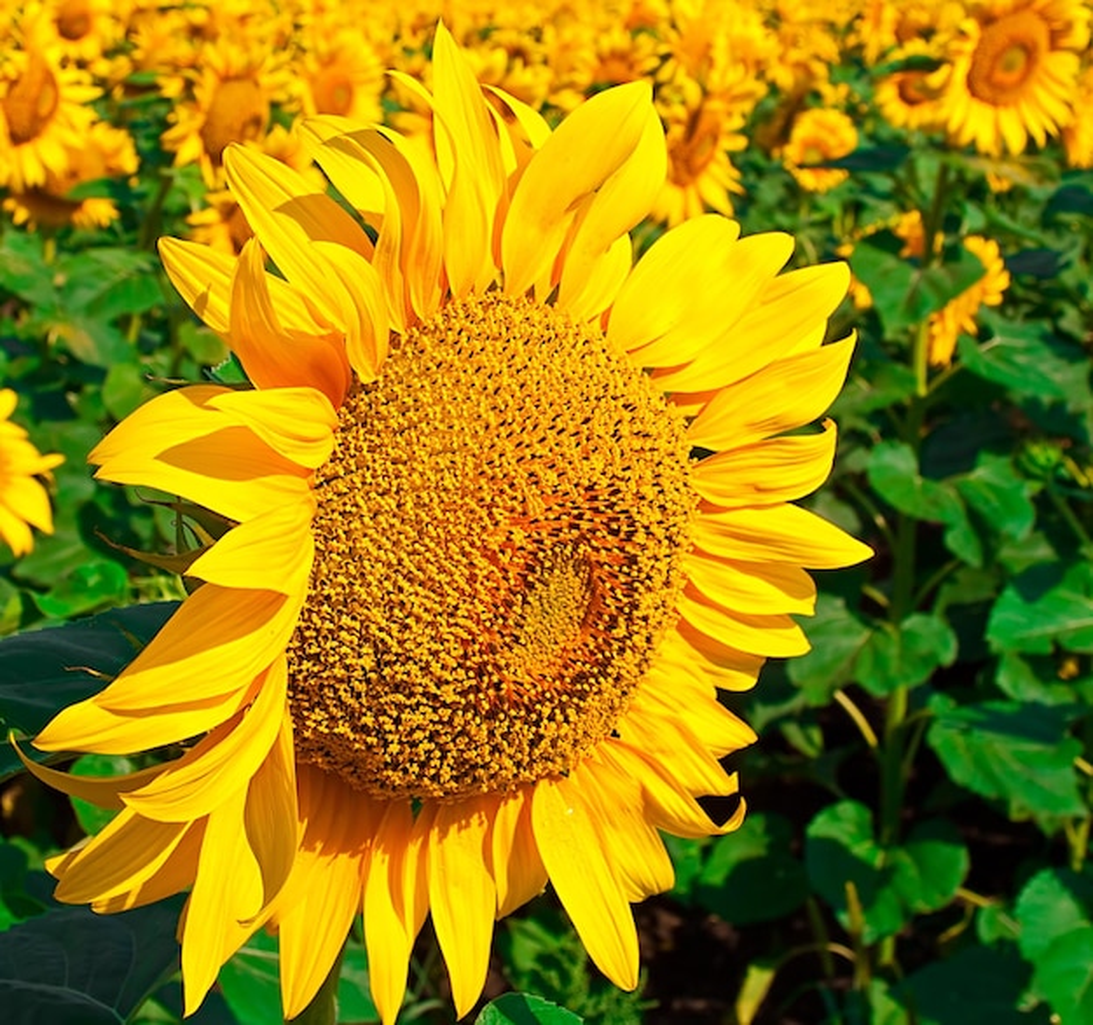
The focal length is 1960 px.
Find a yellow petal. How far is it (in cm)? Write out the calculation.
Position in the image: (199, 456)
Edges: (110, 432), (309, 489)
Span in pixels = sqrt((309 - 110)^2 + (489 - 432)^2) = 207 px
Actual span ≈ 6.0 cm
Depth = focal length * actual span / span in pixels = 1960 * 6.0 / 207 = 56.8 cm
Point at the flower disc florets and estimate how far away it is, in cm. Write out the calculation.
Position in the image: (488, 556)
Edges: (404, 793), (571, 322)
Span in pixels = sqrt((571 - 404)^2 + (793 - 322)^2) = 500 px
Actual span ≈ 15.8 cm
Depth = focal length * actual span / span in pixels = 1960 * 15.8 / 500 = 61.9 cm
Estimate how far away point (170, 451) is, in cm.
56.7
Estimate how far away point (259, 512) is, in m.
0.578
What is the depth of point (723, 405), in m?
0.672
